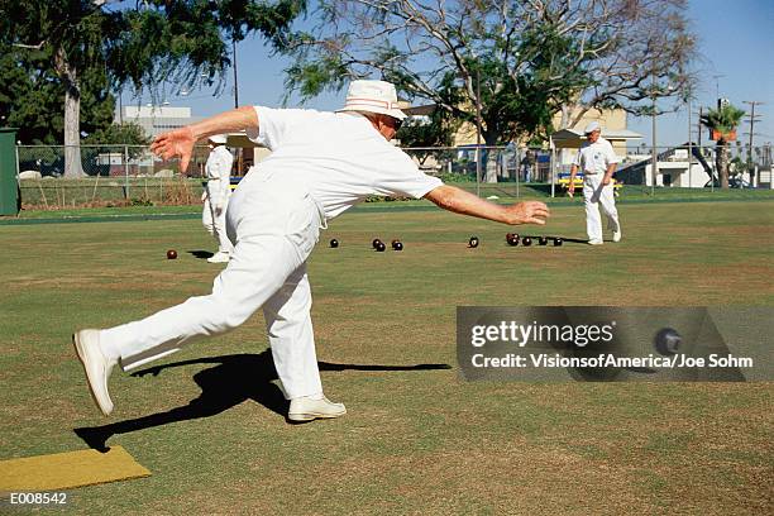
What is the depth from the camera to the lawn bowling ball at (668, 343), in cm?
717.2
